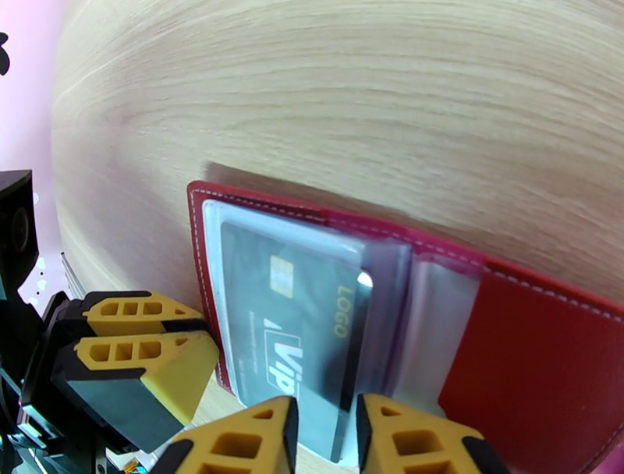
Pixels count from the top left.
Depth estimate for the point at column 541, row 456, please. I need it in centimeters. 6.1 centimetres.
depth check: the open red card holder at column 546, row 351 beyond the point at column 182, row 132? No.
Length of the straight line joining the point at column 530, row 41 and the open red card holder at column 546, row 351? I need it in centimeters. 6.7 centimetres.
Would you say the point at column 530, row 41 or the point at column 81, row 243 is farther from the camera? The point at column 81, row 243.
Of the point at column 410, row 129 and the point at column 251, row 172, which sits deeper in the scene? The point at column 251, row 172.
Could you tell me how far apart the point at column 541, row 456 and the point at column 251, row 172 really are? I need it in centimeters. 12.7 centimetres.
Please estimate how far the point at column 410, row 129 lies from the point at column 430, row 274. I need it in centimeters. 3.3 centimetres.
